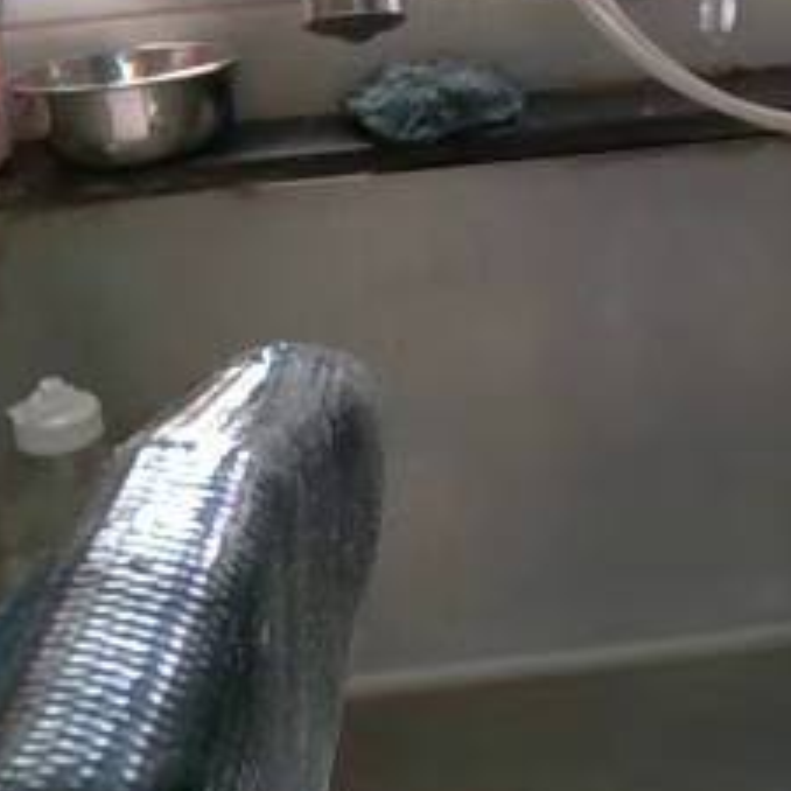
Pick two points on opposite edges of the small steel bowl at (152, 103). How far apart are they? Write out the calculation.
Actual span ~ 6.6 cm
Opposite edges: (50, 121), (229, 91)
Span in the image = sqrt((229 - 50)**2 + (121 - 91)**2) = 181 px
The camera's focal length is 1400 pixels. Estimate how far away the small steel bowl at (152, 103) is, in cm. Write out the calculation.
Distance from the camera = focal length * actual span / span in the image = 1400 * 6.6 / 181 = 51.0 cm
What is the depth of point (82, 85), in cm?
49.9
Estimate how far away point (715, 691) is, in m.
0.570
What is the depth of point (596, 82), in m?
0.555
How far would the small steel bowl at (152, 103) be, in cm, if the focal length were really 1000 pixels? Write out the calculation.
Distance from the camera = focal length * actual span / span in the image = 1000 * 6.6 / 181 = 36.5 cm
